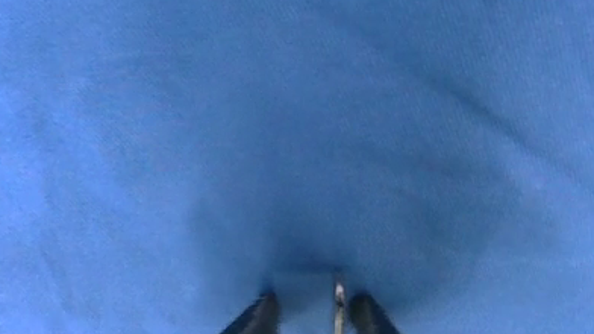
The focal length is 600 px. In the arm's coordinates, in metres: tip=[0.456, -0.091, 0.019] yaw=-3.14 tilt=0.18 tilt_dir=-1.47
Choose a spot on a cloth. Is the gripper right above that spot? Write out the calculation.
Cloth: at (520, 99)
Spot straight below the gripper: (317, 307)
Error right in the image ~ 0.038 m
Error up in the image ~ 0.060 m
Image right, in the arm's axes = (cos(yaw), sin(yaw)) = (cos(-3.14), sin(-3.14)) = (-1.000, -0.002)
Image up, in the arm's axes = (-sin(yaw), cos(yaw)) = (0.002, -1.000)
Move = error right * image right + error up * image up = 0.038 * (-1.000, -0.002) + 0.060 * (0.002, -1.000) = (-0.038, -0.060) m
Target = tip + move = (0.456, -0.091) + (-0.038, -0.060) = (0.418, -0.151) m
Distance to move = sqrt((-0.038)**2 + (-0.060)**2) = 0.071 m
Lined up (within 0.02 m)? 0.071 >= 0.02, so no
